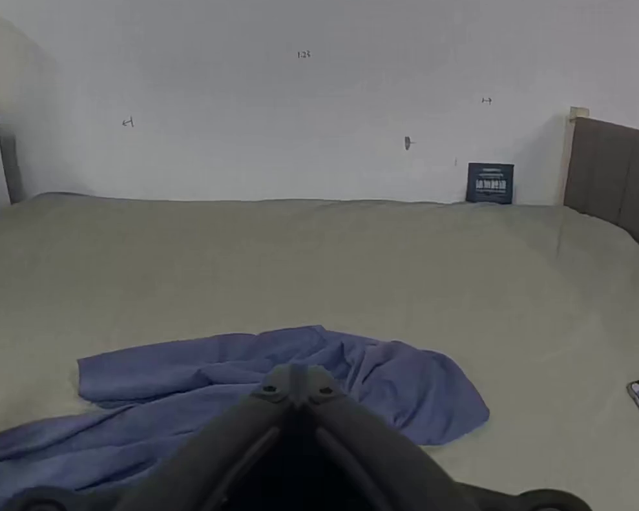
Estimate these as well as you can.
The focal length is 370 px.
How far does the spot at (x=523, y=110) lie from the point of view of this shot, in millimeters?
1072
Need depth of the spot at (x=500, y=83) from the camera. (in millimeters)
1037
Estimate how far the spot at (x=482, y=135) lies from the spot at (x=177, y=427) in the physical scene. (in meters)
1.192
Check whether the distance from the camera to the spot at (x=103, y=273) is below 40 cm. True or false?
False
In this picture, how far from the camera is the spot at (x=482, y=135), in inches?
44.1
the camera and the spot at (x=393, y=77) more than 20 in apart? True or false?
True
